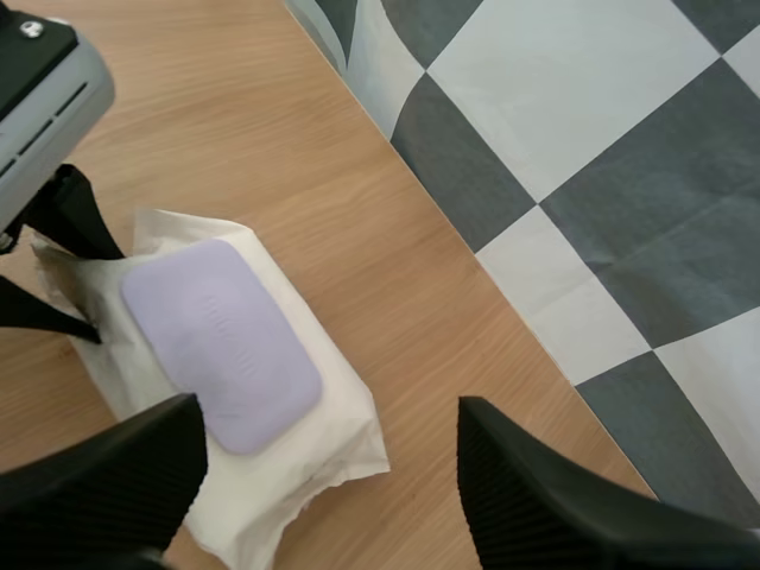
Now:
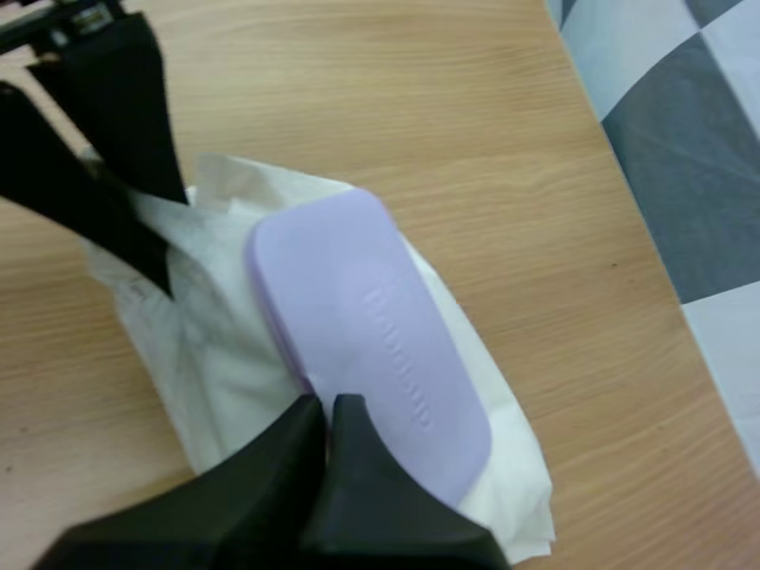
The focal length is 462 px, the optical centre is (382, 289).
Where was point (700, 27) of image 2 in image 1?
[425, 69]
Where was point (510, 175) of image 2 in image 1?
[330, 197]
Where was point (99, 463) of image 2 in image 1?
hidden
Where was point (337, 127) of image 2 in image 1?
[191, 199]
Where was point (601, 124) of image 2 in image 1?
[390, 141]
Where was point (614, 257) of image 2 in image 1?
[420, 235]
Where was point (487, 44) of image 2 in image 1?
[288, 103]
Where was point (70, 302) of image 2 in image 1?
[27, 383]
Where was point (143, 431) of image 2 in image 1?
hidden
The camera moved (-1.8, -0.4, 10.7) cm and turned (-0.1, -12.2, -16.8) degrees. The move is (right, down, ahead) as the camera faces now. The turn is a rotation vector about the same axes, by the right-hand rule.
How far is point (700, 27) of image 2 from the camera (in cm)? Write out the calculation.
In image 1: (425, 69)
Lens distortion: small
Corrected for the turn = (425, 69) rotated by (0.1, 12.2, 16.8) degrees = (594, 93)
Disparity in x = 594 − 700 = -106 px
Pixels from centre = 594 − 382 = 212 px
Depth = (focal length × move right − pixels from centre × move ahead) ÷ disparity = (462 × (-1.8) − 212 × 10.7) ÷ (-106) = (-831.6 − 2268.4) ÷ (-106) = -3100 ÷ (-106) = 29.2 cm
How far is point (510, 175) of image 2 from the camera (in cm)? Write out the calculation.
In image 1: (330, 197)
Lens distortion: small
Corrected for the turn = (330, 197) rotated by (0.1, 12.2, 16.8) degrees = (457, 199)
Disparity in x = 457 − 510 = -53 px
Pixels from centre = 457 − 382 = 75 px
Depth = (focal length × move right − pixels from centre × move ahead) ÷ disparity = (462 × (-1.8) − 75 × 10.7) ÷ (-53) = (-831.6 − 802.5) ÷ (-53) = -1634.1 ÷ (-53) = 30.8 cm
